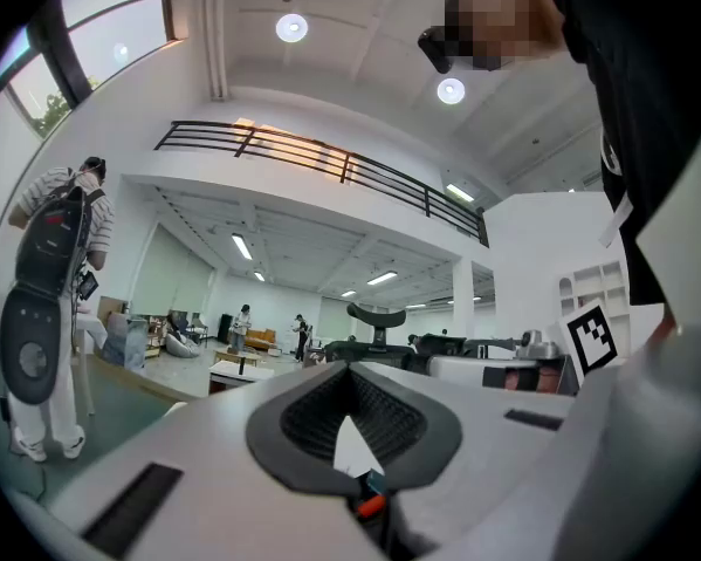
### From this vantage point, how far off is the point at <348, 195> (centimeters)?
Roughly 212.8cm from the viewpoint.

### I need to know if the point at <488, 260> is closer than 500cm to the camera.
yes

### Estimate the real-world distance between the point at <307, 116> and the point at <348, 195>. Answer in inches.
Around 88.4in, point to point.

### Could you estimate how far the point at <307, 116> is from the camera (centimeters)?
Depth: 257.9cm.

